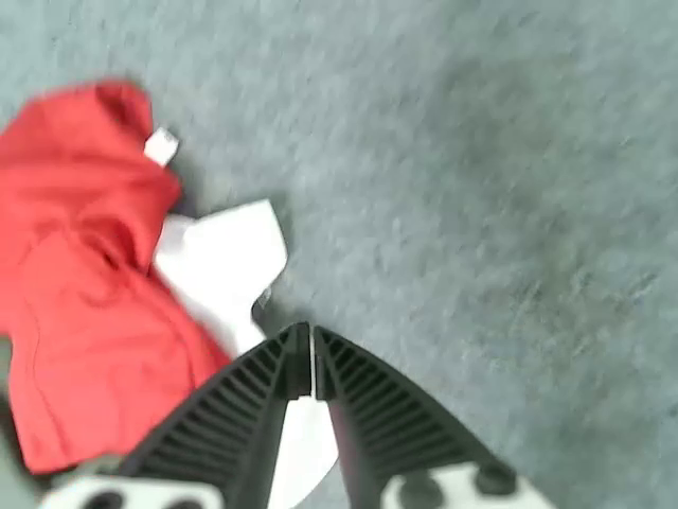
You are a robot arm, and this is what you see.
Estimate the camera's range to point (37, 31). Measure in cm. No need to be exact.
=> 31 centimeters.
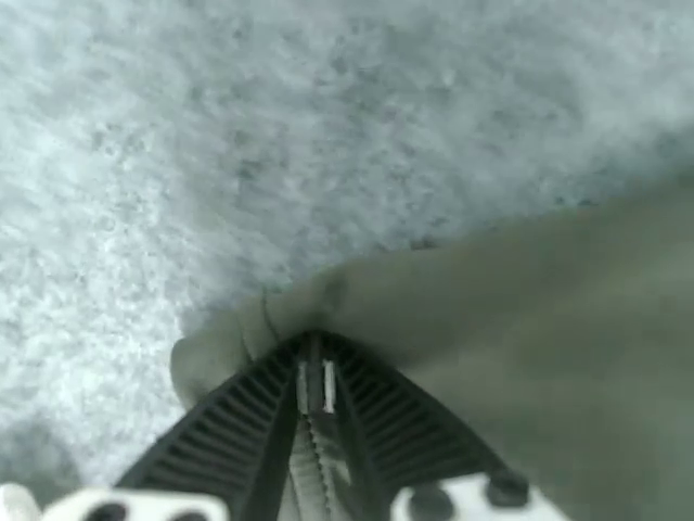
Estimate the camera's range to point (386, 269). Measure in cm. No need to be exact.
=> 11 centimeters.
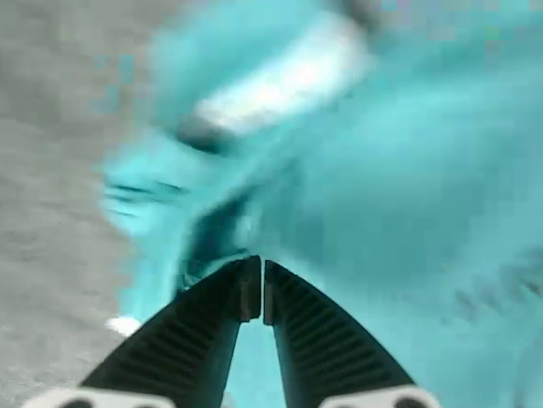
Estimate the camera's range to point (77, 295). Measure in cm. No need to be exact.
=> 18 centimeters.
